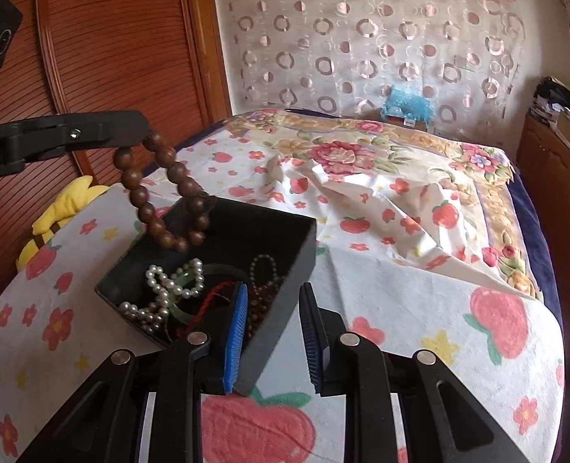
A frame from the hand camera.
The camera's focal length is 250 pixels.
Of the strawberry-print sheet at [418, 321] and the wooden headboard at [110, 52], which one is farther from the camera?
I'd go with the wooden headboard.

Please report the distance between the lens and the black jewelry box at [286, 255].
Approximately 0.211 m.

How far is the floral blanket at [357, 153] from the wooden headboard at [110, 52]?
Roughly 1.040 m.

depth of the yellow plush toy at [61, 206]
It's 0.435 m away.

depth from camera for the floral blanket at [357, 153]
Depth: 0.950 m.

Tell me if point [172, 195] is farther away than point [435, 109].
No.

How far apart, point to point, are point [159, 71] and the black jewelry box at [286, 255]?
I'd say 1.063 m.

Find which of point [262, 131] and point [277, 267] lies farther from the camera.
Point [262, 131], I'd say.

